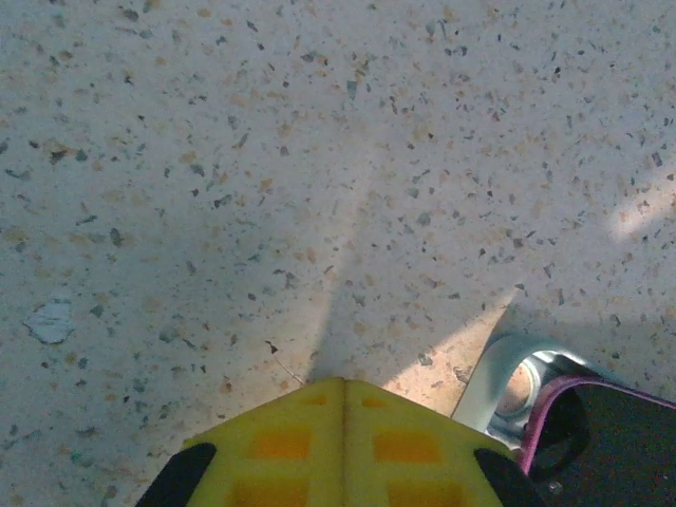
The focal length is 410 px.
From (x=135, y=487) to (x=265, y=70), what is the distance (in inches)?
3.63

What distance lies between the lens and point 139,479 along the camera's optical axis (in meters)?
0.083

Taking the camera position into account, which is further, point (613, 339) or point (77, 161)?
point (613, 339)

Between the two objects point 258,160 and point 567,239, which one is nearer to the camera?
point 258,160

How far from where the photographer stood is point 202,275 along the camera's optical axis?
0.087 metres

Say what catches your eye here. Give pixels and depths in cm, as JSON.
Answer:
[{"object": "phone", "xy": [607, 438], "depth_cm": 10.9}]

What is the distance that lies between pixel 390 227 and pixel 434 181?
17mm

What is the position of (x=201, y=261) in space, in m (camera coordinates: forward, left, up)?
(0.087, 0.029, -0.002)

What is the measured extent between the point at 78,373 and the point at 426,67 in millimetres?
104

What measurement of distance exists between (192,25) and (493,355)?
106 mm

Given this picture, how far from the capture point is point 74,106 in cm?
8.0

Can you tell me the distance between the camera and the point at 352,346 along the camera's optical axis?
0.097m

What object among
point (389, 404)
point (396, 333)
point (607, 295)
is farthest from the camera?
point (607, 295)

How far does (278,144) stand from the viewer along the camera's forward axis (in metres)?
0.092

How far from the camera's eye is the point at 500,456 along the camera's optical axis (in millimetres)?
61

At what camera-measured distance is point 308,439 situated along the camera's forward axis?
0.068 m

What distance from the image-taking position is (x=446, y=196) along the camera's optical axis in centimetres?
10.4

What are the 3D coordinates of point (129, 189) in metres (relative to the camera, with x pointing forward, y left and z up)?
(0.083, 0.042, 0.013)
